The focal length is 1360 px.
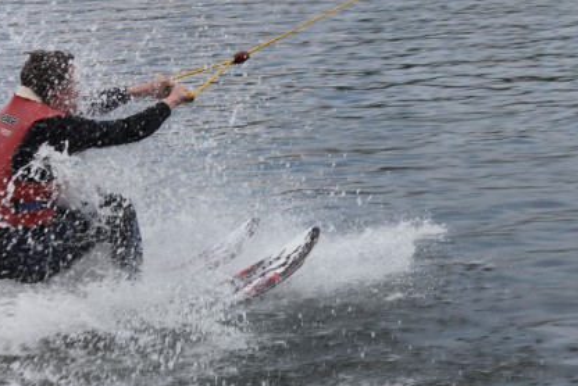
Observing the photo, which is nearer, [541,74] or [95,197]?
[95,197]

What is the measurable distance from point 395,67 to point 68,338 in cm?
1305

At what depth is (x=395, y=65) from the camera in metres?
23.1

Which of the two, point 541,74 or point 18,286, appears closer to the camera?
point 18,286

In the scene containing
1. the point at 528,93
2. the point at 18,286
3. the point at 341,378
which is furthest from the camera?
the point at 528,93

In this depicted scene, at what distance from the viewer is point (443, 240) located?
13.4 m

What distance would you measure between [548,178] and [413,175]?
160 cm

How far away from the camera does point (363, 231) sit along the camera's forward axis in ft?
46.1

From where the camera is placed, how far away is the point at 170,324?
1110cm

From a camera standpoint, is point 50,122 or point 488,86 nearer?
point 50,122

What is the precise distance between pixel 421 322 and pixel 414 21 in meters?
17.4

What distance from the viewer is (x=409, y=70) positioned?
74.2 feet

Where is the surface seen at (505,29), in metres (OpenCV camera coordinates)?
(4.01, -3.03, 25.70)

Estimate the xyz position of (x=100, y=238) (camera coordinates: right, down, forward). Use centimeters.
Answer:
(-163, 39, 1168)

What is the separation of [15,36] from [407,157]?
12.4 metres

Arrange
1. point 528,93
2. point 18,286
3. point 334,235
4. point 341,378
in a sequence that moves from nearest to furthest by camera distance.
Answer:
point 341,378, point 18,286, point 334,235, point 528,93

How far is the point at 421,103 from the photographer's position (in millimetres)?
19995

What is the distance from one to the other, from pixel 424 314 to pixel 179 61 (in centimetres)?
1362

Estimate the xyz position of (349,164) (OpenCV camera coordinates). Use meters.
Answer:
(0.75, -0.35, 16.99)

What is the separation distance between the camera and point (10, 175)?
11.0 meters

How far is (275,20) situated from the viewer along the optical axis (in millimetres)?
28418

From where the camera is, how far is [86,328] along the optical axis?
36.2 ft

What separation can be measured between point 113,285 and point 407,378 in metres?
3.18
